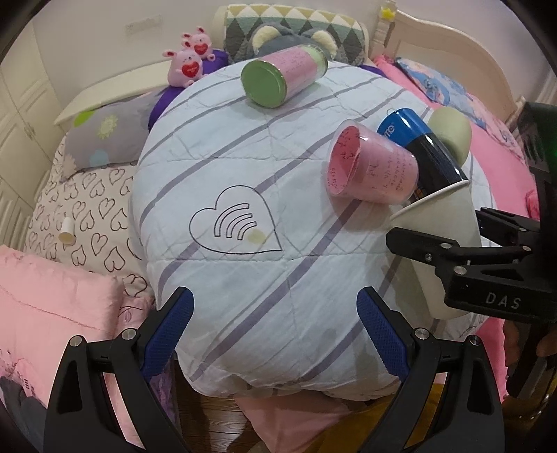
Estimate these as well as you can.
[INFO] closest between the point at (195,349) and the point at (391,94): point at (195,349)
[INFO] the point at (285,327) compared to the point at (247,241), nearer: point at (285,327)
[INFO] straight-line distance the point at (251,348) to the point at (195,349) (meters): 0.047
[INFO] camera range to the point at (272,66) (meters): 0.184
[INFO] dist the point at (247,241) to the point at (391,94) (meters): 0.386
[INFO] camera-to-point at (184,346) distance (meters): 0.139
